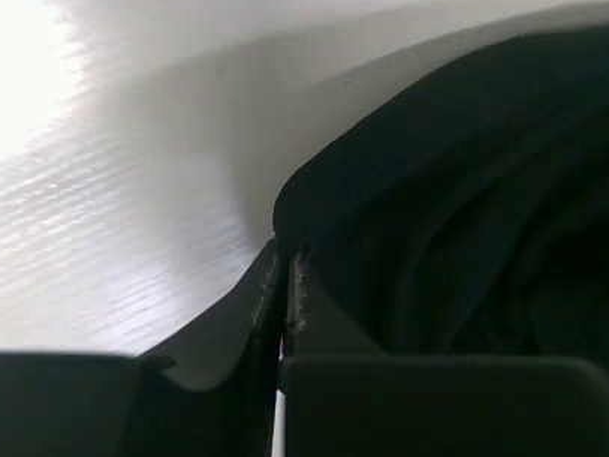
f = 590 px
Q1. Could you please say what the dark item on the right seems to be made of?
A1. It seems to be made of soft fabric.

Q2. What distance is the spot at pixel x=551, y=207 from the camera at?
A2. 204 mm

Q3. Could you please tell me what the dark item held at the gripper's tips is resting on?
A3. A pale, shiny surface.

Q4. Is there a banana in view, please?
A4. No, there is no banana in view.

